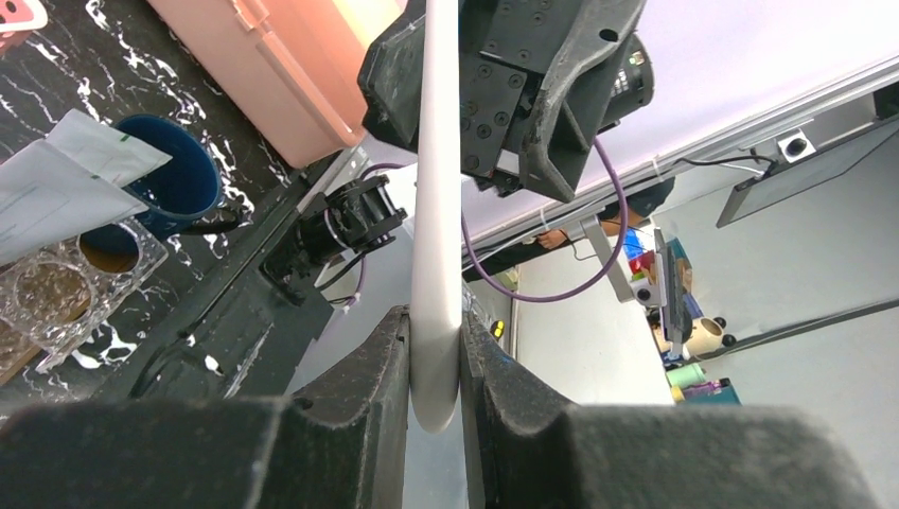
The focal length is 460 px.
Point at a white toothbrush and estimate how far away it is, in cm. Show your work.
Position in the image: (439, 191)
Edges: (415, 216), (460, 216)
Apparent span = 460 - 415 = 45 px
Real span ≈ 1.3 cm
Distance from the camera = focal length × real span / apparent span = 460 × 1.3 / 45 = 13.3 cm
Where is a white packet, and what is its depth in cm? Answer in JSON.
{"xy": [64, 175], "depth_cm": 20.3}
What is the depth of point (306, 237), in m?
0.601
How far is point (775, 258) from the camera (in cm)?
285.2
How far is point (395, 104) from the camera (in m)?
0.159
